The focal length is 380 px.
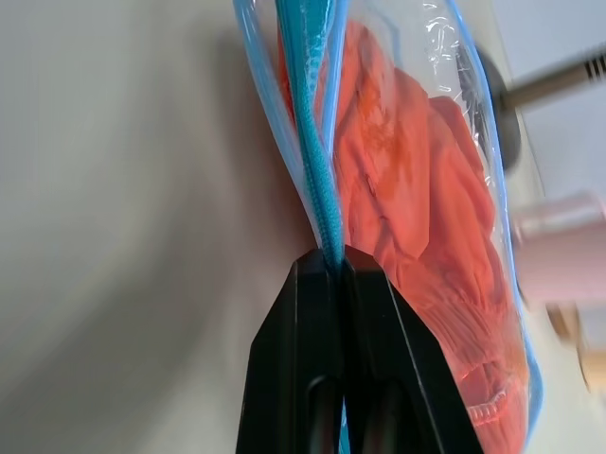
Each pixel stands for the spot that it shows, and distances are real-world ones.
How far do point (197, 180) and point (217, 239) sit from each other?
2.3cm

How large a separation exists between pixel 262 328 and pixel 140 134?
3.54 inches

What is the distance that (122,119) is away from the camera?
12.2cm

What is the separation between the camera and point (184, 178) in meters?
0.13

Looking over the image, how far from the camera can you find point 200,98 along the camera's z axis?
0.15 meters

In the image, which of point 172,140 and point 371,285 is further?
point 172,140

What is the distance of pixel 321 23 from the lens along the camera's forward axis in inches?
3.63

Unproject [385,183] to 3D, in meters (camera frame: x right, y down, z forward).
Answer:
(0.033, -0.016, 0.143)

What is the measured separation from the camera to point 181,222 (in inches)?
5.03

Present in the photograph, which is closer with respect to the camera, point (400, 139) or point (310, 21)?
point (310, 21)

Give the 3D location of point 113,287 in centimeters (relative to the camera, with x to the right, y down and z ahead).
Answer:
(-5.4, 1.7, 10.8)

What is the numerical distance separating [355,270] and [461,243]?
10.0 centimetres

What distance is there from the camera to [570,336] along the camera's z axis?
461 mm

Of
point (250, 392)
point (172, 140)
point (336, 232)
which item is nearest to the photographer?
point (250, 392)

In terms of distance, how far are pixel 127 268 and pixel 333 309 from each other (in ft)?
0.24

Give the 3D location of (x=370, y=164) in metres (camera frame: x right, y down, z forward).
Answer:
(0.027, -0.023, 0.139)

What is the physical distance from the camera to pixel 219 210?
0.459 feet

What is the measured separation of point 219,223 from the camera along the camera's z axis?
0.14m

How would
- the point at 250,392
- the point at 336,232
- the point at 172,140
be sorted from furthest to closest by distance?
the point at 172,140
the point at 336,232
the point at 250,392

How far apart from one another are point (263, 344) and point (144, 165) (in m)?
0.09

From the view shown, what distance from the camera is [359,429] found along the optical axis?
2.53 inches

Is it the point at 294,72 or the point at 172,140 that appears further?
the point at 172,140

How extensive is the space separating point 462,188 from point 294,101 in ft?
0.36
